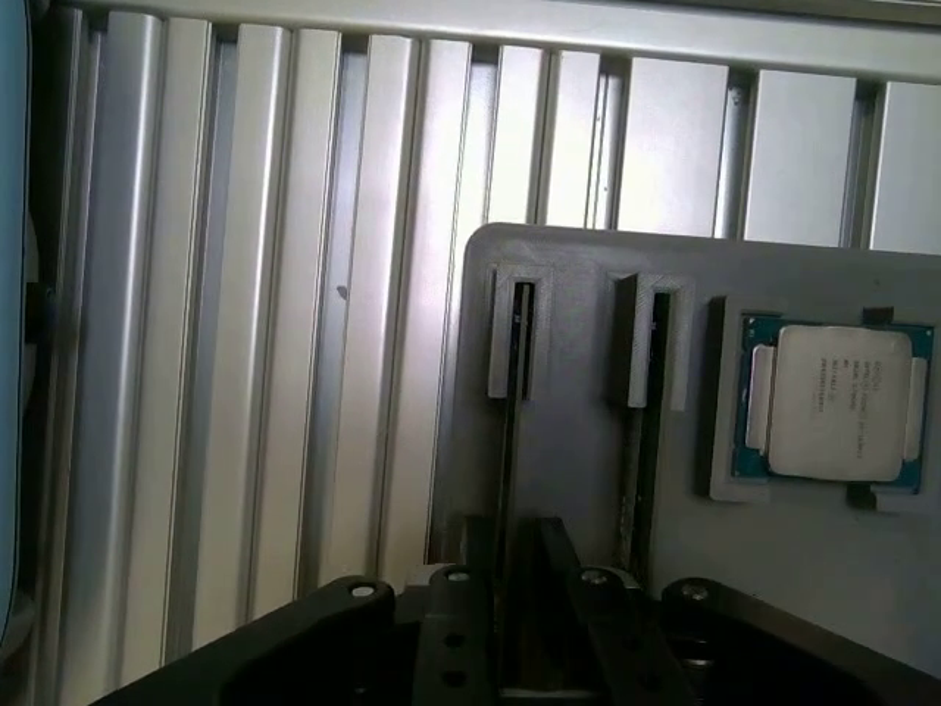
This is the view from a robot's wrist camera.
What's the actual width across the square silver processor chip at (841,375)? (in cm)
About 3.8 cm across.
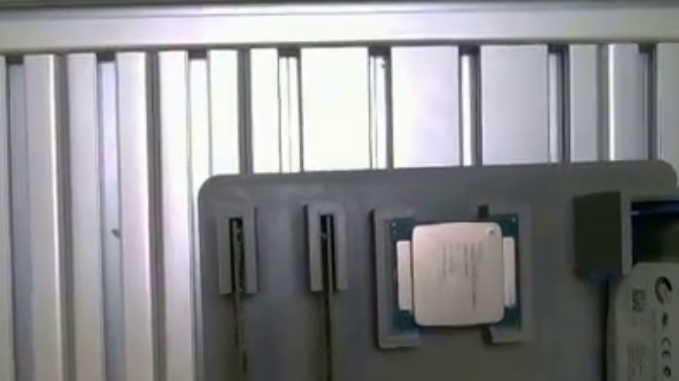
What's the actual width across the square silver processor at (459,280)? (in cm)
About 3.8 cm across.
